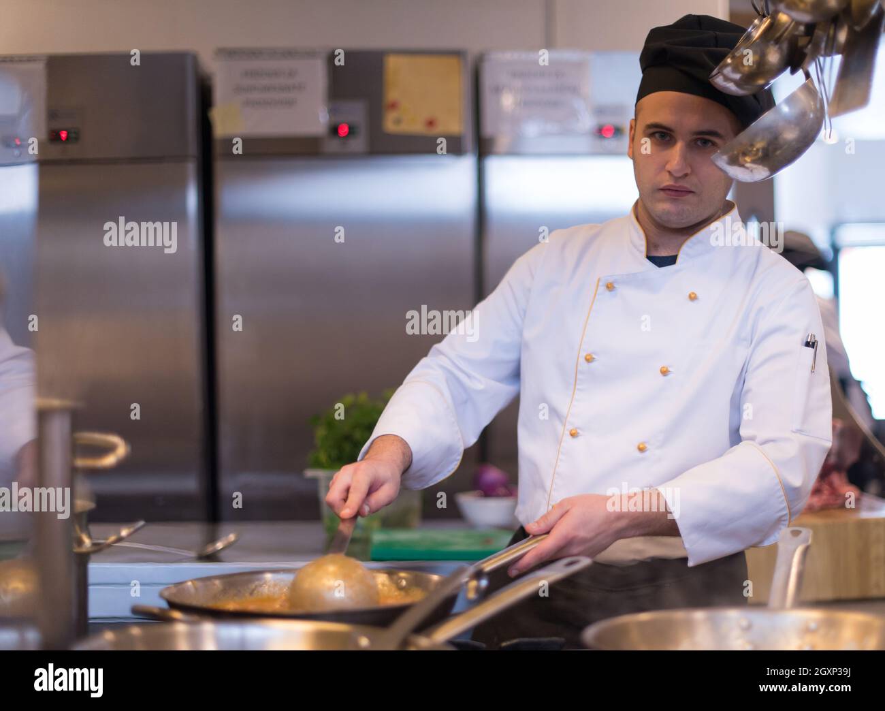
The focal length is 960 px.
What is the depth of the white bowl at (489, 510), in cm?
190.4
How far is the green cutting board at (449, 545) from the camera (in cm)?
160.6
